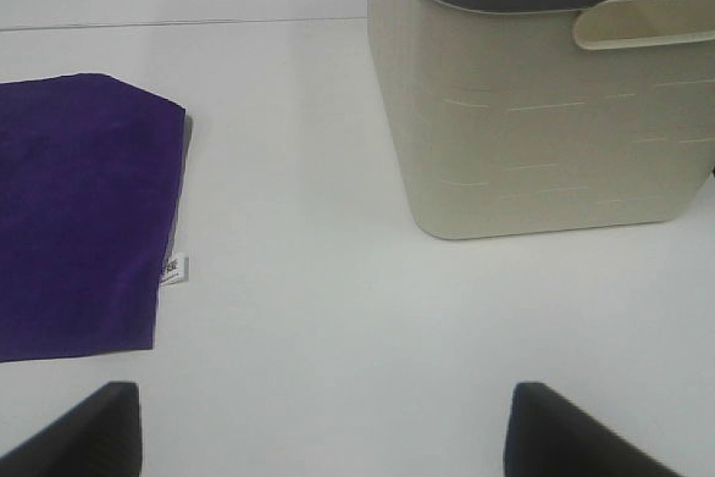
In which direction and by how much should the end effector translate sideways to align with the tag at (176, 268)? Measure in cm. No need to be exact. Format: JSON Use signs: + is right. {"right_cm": -10}
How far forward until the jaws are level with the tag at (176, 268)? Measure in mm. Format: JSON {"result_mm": 328}
